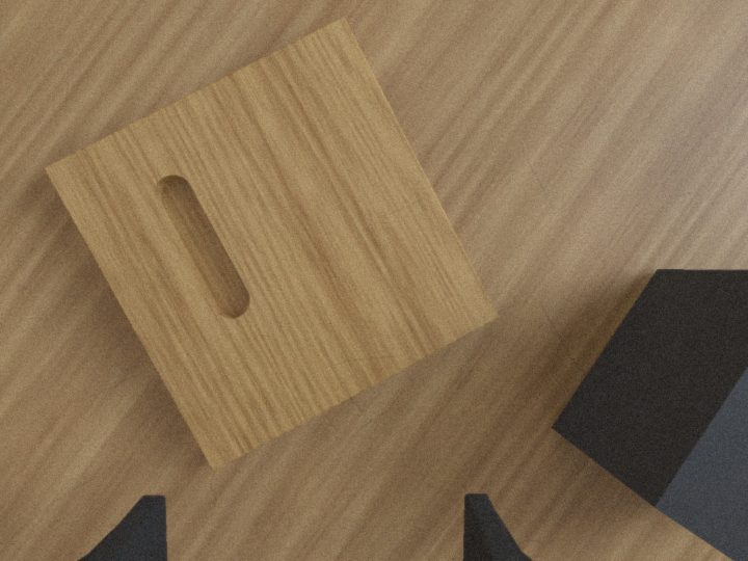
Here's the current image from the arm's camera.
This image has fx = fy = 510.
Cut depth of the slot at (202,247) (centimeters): 0.7
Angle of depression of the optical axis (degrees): 86
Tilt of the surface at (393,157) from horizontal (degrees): 0
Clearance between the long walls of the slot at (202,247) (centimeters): 1.3
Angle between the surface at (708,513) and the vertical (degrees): 90
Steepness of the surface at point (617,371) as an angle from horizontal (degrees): 90
